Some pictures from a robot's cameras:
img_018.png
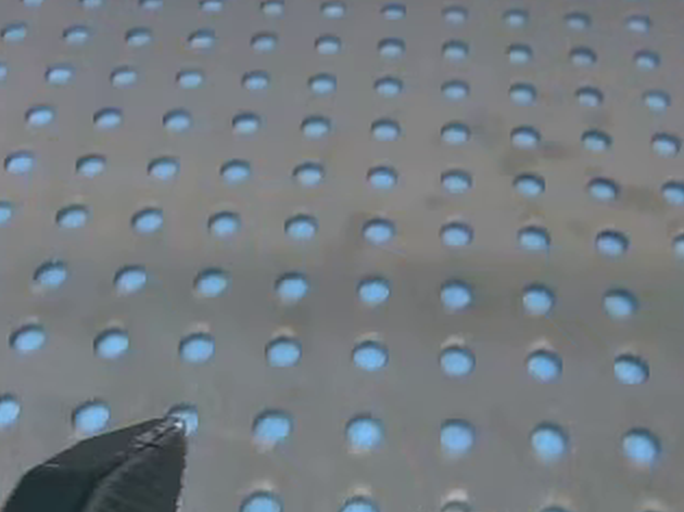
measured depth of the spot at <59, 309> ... 21cm
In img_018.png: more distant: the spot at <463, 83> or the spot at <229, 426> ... the spot at <463, 83>
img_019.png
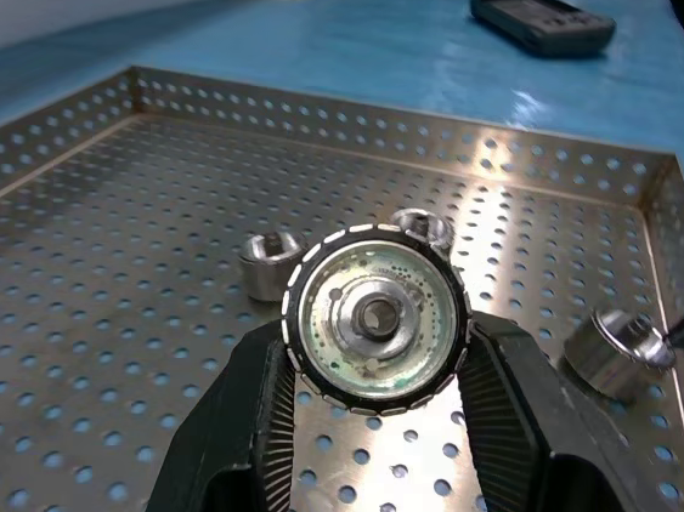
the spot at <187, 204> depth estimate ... 29cm
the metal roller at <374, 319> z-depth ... 9cm
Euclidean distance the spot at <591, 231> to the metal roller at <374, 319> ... 24cm
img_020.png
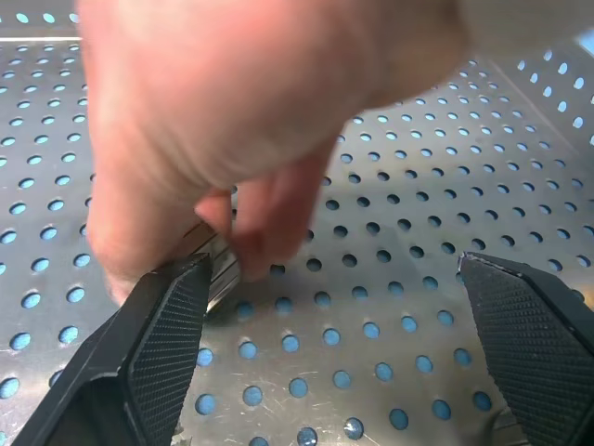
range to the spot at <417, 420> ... 12cm
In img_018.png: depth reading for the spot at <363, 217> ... 23cm
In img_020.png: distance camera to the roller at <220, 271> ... 12cm
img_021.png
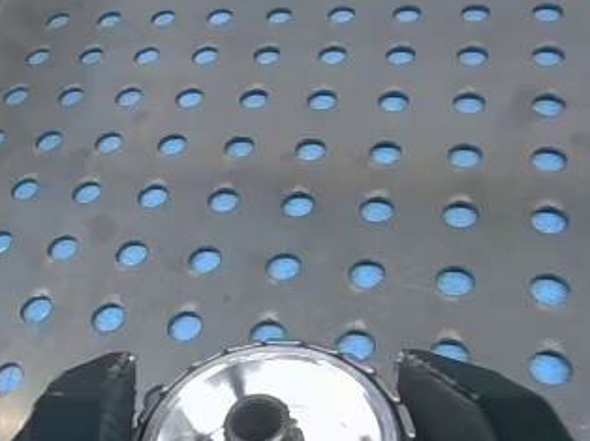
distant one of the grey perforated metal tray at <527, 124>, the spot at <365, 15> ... the spot at <365, 15>
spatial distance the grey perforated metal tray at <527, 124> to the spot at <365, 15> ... 6cm
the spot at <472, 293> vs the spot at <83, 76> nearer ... the spot at <472, 293>
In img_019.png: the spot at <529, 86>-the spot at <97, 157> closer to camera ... the spot at <97, 157>
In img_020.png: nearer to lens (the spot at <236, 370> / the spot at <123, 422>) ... the spot at <123, 422>
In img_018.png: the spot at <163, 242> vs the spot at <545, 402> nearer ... the spot at <545, 402>
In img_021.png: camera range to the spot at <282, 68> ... 20cm
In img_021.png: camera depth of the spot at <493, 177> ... 17cm
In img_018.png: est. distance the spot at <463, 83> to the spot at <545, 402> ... 12cm
